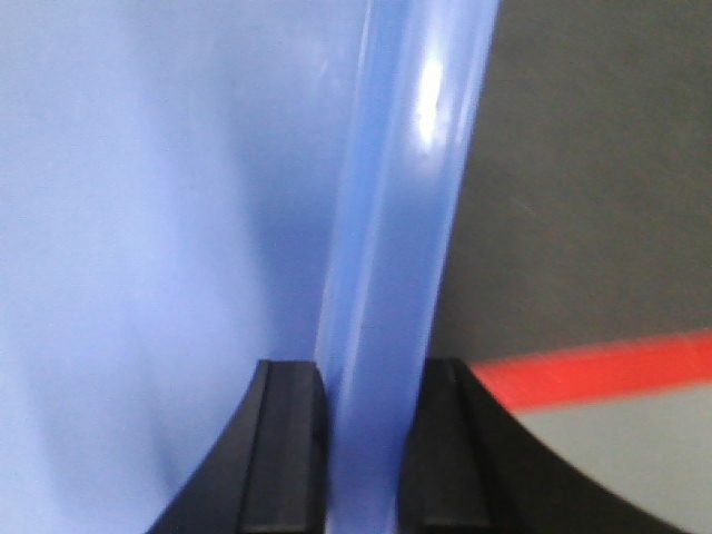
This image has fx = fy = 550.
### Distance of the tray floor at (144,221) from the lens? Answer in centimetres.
15.1 centimetres.

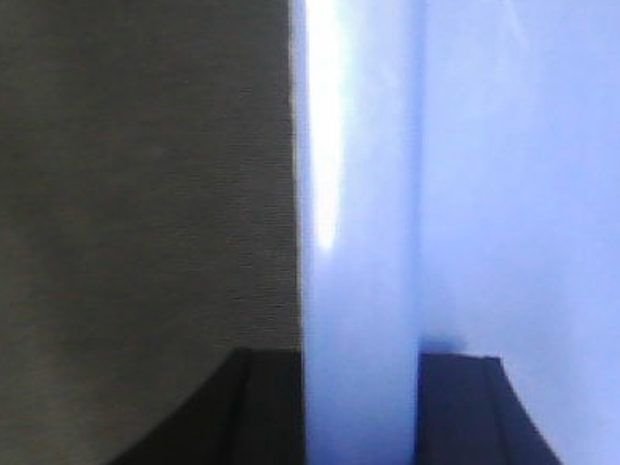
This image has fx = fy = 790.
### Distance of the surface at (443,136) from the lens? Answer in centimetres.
13.3 centimetres.

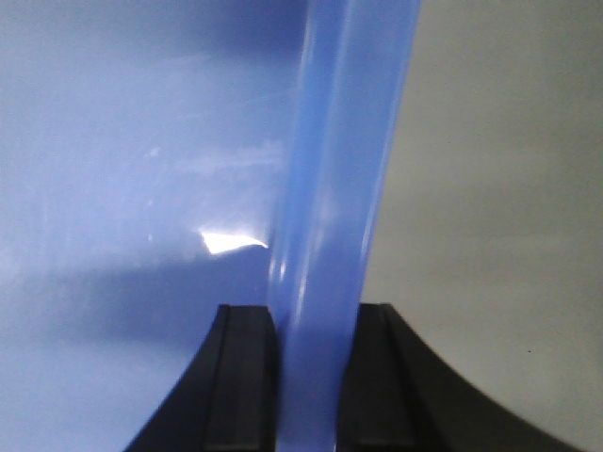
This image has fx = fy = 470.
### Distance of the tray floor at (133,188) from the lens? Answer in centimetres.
14.5 centimetres.

